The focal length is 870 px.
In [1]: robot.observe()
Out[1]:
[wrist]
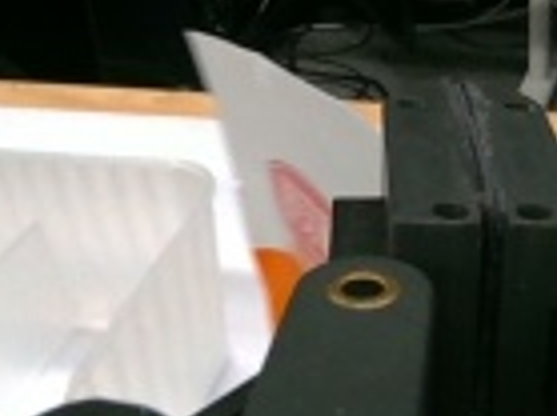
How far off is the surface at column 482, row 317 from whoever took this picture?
82 millimeters
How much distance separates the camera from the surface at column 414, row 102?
110 millimeters
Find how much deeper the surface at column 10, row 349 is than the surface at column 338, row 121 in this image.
259 millimeters
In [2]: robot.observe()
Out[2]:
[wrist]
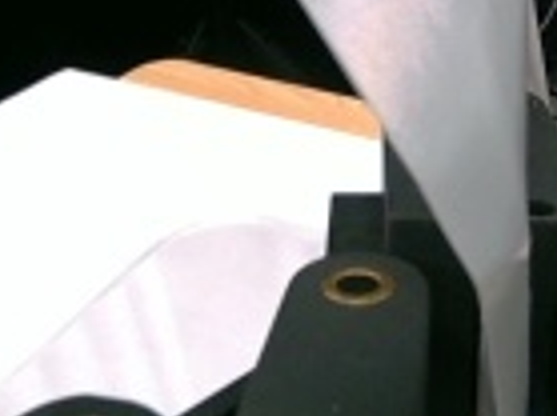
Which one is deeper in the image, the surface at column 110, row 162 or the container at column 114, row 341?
the surface at column 110, row 162
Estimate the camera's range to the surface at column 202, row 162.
448 millimeters
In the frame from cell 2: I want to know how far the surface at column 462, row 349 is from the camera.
83 millimeters
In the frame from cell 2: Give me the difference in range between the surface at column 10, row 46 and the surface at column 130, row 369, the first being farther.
1022 millimeters
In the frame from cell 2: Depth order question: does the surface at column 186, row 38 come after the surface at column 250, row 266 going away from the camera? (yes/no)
yes
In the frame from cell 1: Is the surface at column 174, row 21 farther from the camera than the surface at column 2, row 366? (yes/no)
yes
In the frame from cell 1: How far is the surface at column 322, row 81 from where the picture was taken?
1961 millimeters
